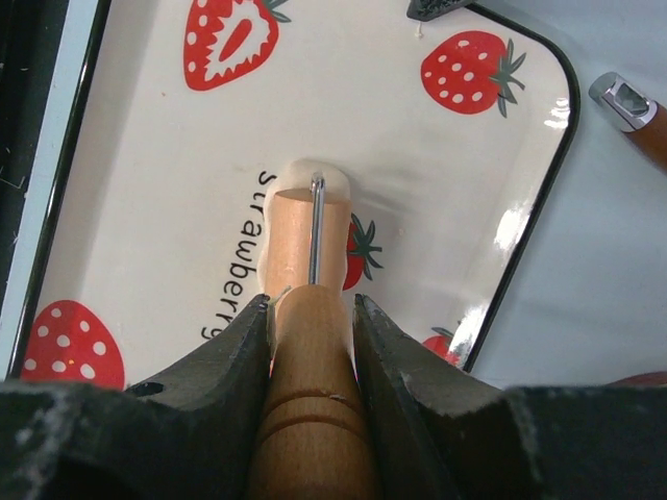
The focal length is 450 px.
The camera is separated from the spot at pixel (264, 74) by 0.243 m.
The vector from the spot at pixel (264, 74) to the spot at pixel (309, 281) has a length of 0.117 m.
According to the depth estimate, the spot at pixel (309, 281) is 0.218 m from the camera.
